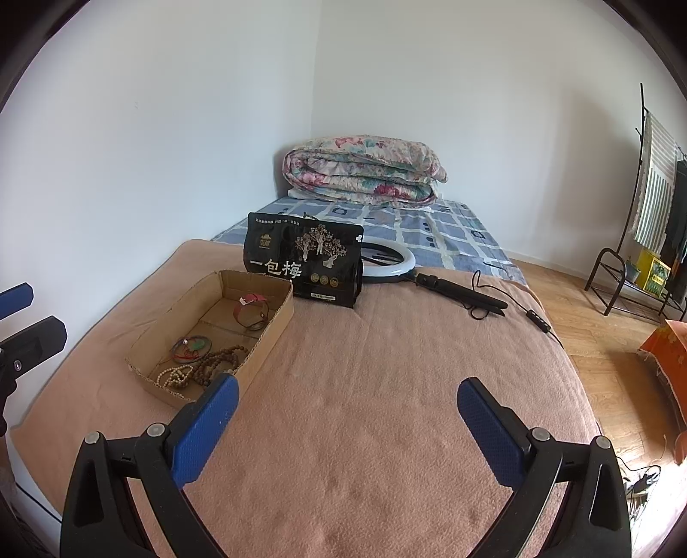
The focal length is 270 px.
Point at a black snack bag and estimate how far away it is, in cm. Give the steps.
Location: (313, 253)
Edges: (298, 295), (309, 218)
Apparent size = sqrt((309 - 298)**2 + (295 - 218)**2) = 78 px
True size ~ 14.4 cm
Distance from the camera = focal length * true size / apparent size = 270 * 14.4 / 78 = 49.8 cm
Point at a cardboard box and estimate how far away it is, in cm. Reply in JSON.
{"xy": [204, 310], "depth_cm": 43.1}
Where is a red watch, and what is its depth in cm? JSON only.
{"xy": [251, 299], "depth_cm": 38.6}
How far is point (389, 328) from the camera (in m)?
0.447
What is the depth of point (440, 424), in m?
0.292
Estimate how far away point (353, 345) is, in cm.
40.7
